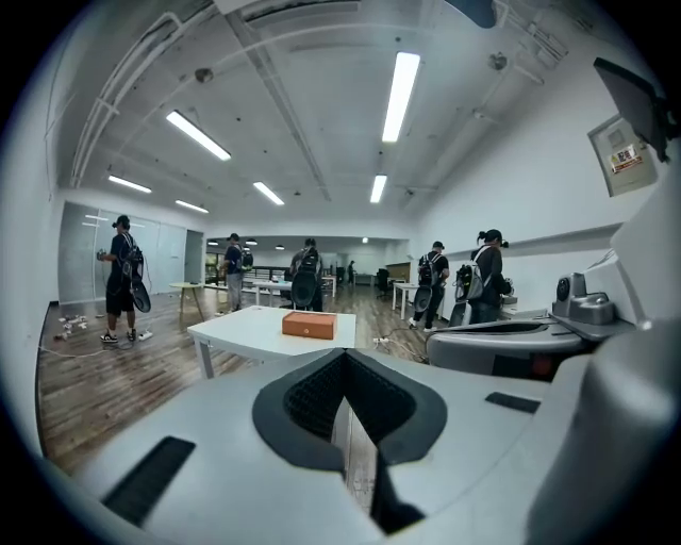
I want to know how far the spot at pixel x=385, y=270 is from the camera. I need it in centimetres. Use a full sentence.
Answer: The distance from the camera to the spot at pixel x=385, y=270 is 561.7 cm.
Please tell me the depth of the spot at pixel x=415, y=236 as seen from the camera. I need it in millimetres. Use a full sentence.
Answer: The range from the camera to the spot at pixel x=415, y=236 is 4834 mm.
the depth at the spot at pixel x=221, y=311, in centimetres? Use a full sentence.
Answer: Along the camera's viewing axis, the spot at pixel x=221, y=311 is 300.0 cm out.
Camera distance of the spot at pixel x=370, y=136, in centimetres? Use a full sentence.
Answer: Relative to the camera, the spot at pixel x=370, y=136 sits at a depth of 242.5 cm.
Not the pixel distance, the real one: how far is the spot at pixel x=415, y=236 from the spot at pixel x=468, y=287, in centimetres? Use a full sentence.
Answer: The 3D distance between the spot at pixel x=415, y=236 and the spot at pixel x=468, y=287 comes to 381.7 cm.
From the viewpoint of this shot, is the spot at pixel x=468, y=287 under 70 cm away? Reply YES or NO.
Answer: NO
